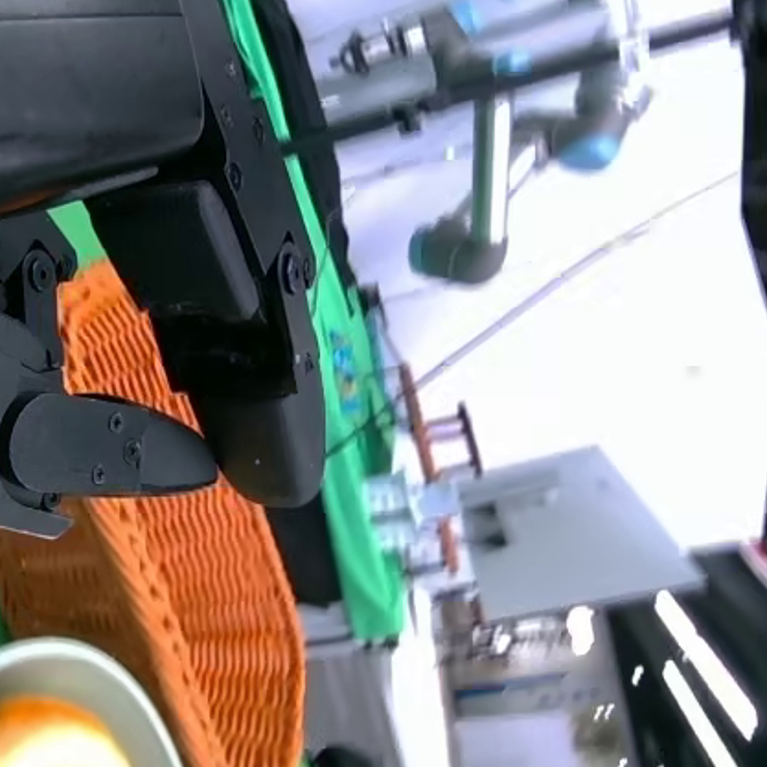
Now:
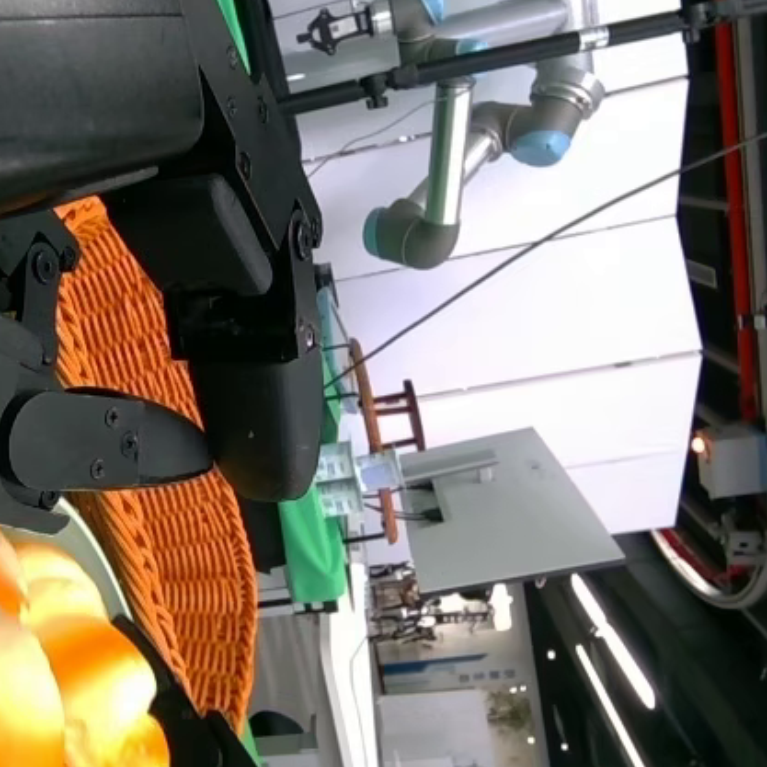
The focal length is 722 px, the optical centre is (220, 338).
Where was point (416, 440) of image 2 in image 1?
[473, 464]
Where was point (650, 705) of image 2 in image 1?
[750, 729]
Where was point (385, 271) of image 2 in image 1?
[434, 288]
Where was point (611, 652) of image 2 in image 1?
[701, 675]
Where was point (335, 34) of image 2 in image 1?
[367, 54]
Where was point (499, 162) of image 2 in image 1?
[545, 171]
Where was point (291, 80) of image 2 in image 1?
[326, 105]
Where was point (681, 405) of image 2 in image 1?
[760, 409]
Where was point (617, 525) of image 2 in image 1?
[690, 539]
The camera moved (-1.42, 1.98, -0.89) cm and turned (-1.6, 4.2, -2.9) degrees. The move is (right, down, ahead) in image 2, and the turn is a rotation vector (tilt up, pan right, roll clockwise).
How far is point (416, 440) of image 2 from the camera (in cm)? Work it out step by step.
Match in image 1: (473, 464)
Lens distortion: small
Without the rotation = (473, 464) rotated by (1.6, -4.2, 2.9) degrees = (408, 452)
Shift in y = 452 − 440 = 12 px
Pixels from centre = 452 − 338 = 114 px
Depth = (focal length × move down − pixels from centre × move ahead) ÷ shift = (722 × 1.98 − 114 × (-0.89)) ÷ 12 = (1429.56 − (-101.46)) ÷ 12 = 1531.02 ÷ 12 = 127.6 cm
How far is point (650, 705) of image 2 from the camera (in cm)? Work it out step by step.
Match in image 1: (750, 729)
Lens distortion: too large to triangulate
Depth ≈ 498.8 cm
